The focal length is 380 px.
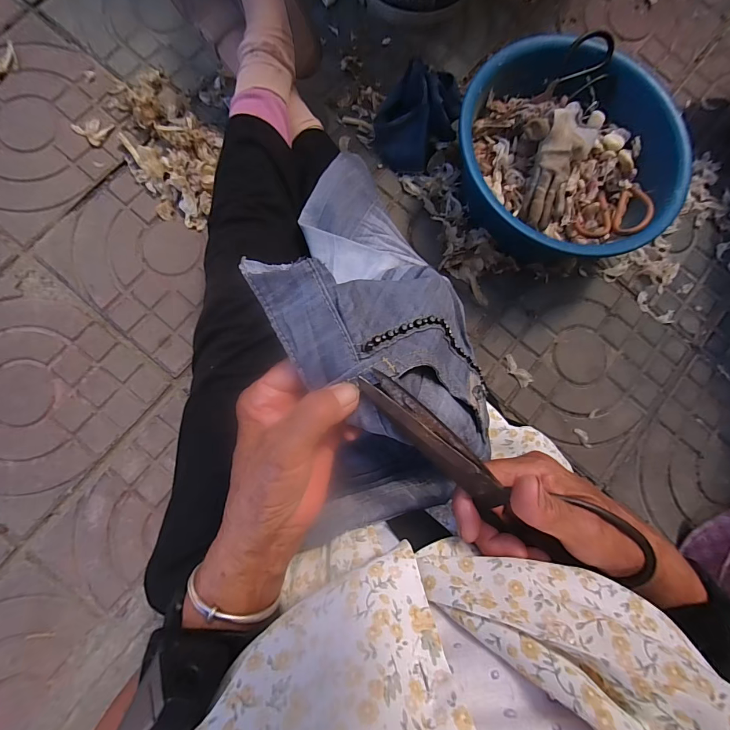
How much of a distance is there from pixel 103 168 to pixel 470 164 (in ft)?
1.89

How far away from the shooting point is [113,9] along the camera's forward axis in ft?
2.10

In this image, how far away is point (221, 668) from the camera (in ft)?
0.60

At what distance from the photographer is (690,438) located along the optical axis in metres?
0.60

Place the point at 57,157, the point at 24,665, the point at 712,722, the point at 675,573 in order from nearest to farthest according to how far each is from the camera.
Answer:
the point at 712,722
the point at 675,573
the point at 24,665
the point at 57,157

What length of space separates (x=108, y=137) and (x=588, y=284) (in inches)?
32.97

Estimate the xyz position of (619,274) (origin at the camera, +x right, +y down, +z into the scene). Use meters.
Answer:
(0.437, -0.154, 0.644)

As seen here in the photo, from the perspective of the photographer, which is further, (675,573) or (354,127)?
(354,127)

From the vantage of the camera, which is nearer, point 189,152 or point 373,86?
point 189,152

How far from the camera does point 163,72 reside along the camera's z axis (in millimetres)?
632

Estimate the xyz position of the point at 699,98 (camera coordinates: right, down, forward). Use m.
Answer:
(0.620, -0.493, 0.696)

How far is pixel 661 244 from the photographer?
0.65m

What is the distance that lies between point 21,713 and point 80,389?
1.443 ft

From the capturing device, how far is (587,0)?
71.2cm

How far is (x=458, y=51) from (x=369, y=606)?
0.87 metres

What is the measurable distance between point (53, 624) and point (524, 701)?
66.2 centimetres

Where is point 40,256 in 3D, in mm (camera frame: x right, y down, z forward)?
(-507, -170, 587)

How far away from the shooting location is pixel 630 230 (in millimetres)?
525

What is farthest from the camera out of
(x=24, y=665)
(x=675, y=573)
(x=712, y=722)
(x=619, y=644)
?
(x=24, y=665)

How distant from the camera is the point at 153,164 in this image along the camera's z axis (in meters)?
0.59

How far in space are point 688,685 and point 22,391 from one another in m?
0.77

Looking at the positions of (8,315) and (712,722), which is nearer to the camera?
(712,722)

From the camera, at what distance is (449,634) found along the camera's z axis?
0.19m
